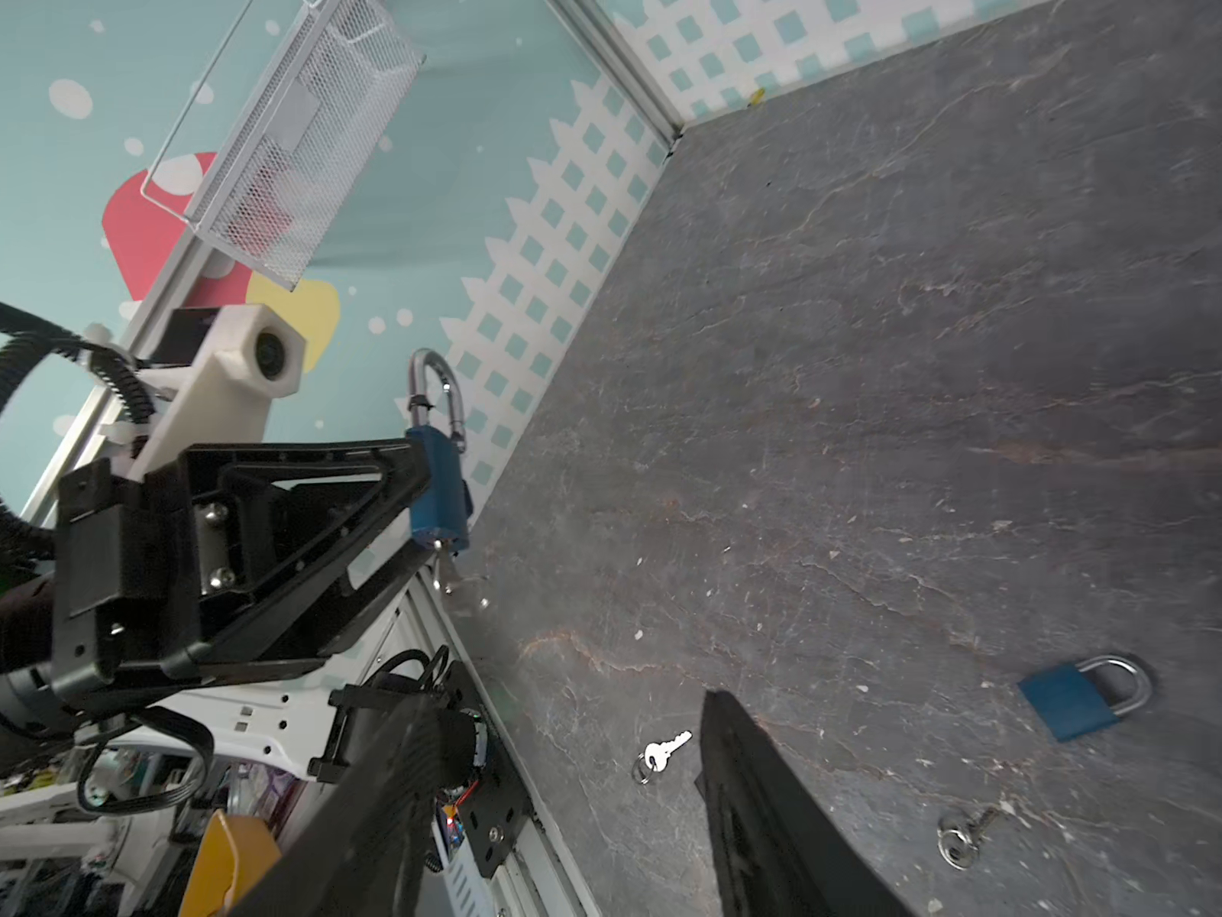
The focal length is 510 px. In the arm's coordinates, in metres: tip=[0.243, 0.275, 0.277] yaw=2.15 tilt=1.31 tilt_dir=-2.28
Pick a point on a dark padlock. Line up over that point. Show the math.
Dark padlock: at (1064, 695)
Spot straight below the gripper: (977, 843)
Offset right in the picture ~ 0.059 m
Offset up in the picture ~ 0.045 m
Picture right, in the arm's axes = (cos(yaw), sin(yaw)) = (cos(2.15), sin(2.15)) = (-0.547, 0.837)
Picture up, in the arm's axes = (-sin(yaw), cos(yaw)) = (-0.837, -0.547)
Move = offset right * picture right + offset up * picture up = 0.059 * (-0.547, 0.837) + 0.045 * (-0.837, -0.547) = (-0.070, 0.025) m
New position = tip + move = (0.243, 0.275) + (-0.070, 0.025) = (0.173, 0.300) m
Length of the move = sqrt((-0.070)**2 + 0.025**2) = 0.074 m
Lined up already (within 0.02 m)? 0.074 >= 0.02, so no
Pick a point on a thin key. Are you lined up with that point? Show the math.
Thin key: at (656, 753)
Spot straight below the gripper: (977, 843)
Offset right in the picture ~ -0.176 m
Offset up in the picture ~ 0.061 m
Picture right, in the arm's axes = (cos(yaw), sin(yaw)) = (cos(2.15), sin(2.15)) = (-0.547, 0.837)
Picture up, in the arm's axes = (-sin(yaw), cos(yaw)) = (-0.837, -0.547)
Move = offset right * picture right + offset up * picture up = -0.176 * (-0.547, 0.837) + 0.061 * (-0.837, -0.547) = (0.045, -0.181) m
New position = tip + move = (0.243, 0.275) + (0.045, -0.181) = (0.288, 0.094) m
Length of the move = sqrt(0.045**2 + (-0.181)**2) = 0.187 m
Lined up (within 0.02 m)? 0.187 >= 0.02, so no
